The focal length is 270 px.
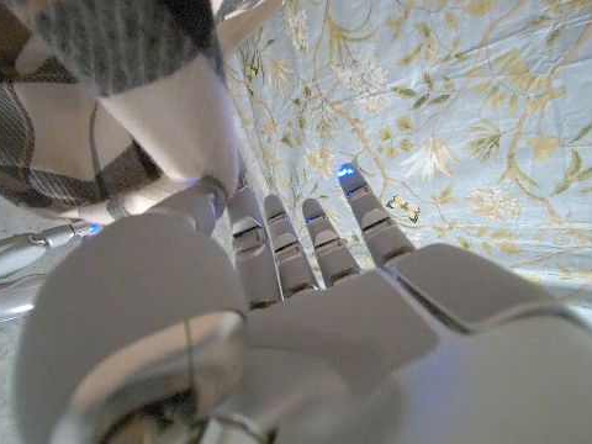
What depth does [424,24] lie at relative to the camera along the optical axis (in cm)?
53.1

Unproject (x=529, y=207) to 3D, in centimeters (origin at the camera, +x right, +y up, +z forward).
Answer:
(45.1, 2.5, 56.9)

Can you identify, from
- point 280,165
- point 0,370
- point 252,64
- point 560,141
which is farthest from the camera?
point 280,165

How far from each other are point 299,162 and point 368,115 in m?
0.279

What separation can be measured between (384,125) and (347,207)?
26.3 cm

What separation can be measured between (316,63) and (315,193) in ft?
1.156

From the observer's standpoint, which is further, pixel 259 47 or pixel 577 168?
pixel 259 47

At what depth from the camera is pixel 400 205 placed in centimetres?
74.1

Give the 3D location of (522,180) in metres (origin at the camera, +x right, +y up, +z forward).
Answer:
(0.426, 0.071, 0.555)

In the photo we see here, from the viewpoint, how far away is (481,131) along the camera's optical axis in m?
0.557

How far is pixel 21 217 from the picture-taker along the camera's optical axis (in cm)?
59.1

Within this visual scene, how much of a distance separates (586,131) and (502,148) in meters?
0.105

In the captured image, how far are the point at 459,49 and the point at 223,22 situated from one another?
0.465 meters

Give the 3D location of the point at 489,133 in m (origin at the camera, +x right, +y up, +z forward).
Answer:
(0.362, 0.153, 0.551)

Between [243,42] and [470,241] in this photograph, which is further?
[243,42]

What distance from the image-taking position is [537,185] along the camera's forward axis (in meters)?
0.545

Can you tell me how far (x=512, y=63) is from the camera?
19.17 inches

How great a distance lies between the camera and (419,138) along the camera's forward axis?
2.079 ft

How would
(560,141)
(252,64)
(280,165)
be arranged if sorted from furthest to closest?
(280,165) → (252,64) → (560,141)

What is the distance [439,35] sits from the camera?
1.728 feet

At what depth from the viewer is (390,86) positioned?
2.032ft

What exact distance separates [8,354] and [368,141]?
973 millimetres

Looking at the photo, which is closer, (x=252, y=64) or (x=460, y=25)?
(x=460, y=25)
